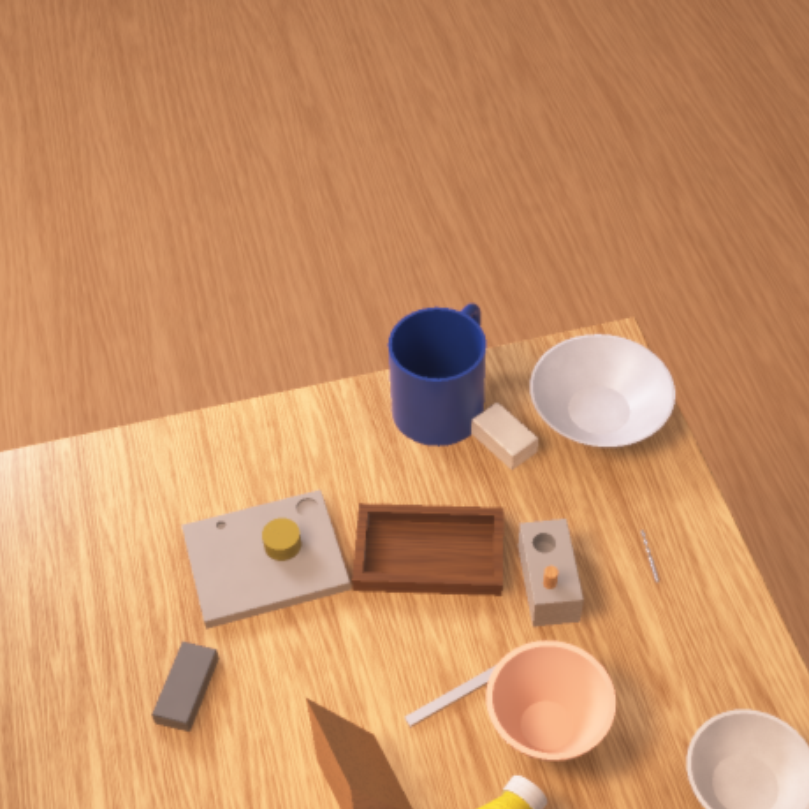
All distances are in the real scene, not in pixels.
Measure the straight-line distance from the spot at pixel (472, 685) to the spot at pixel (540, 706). 5.4 cm
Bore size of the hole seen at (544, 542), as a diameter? 1.9 cm
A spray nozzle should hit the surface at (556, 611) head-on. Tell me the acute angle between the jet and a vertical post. 89 deg
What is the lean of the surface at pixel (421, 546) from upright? 90 deg
